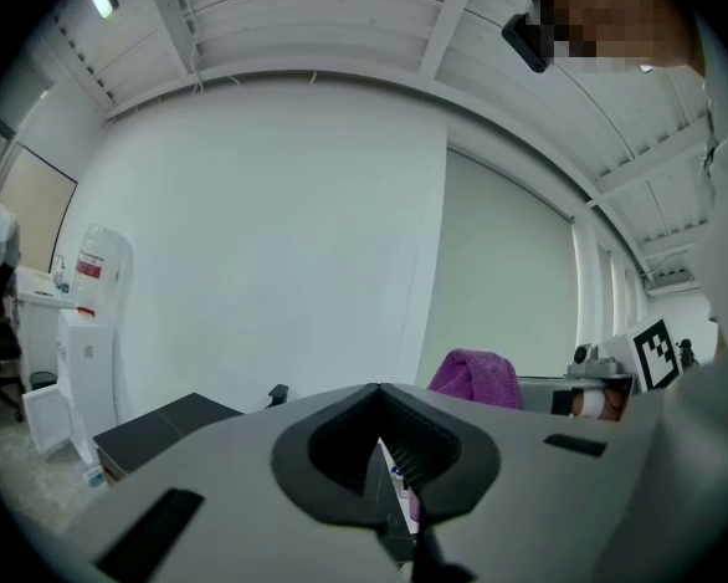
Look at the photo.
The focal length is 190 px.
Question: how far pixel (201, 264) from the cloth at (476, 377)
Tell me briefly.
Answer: approx 1.010 meters

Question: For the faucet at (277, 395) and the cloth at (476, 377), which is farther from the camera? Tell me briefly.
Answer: It would be the faucet.

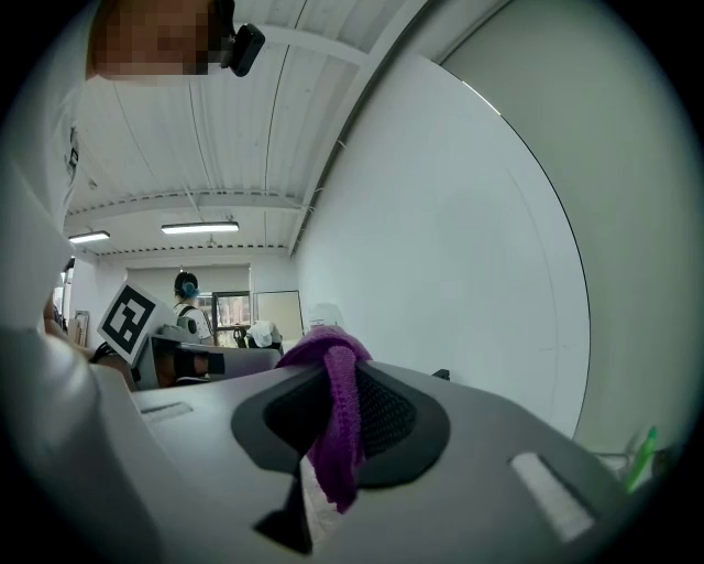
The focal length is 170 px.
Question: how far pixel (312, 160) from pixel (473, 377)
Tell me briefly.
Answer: approx 2.354 meters

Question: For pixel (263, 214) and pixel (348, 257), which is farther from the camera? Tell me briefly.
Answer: It would be pixel (263, 214).

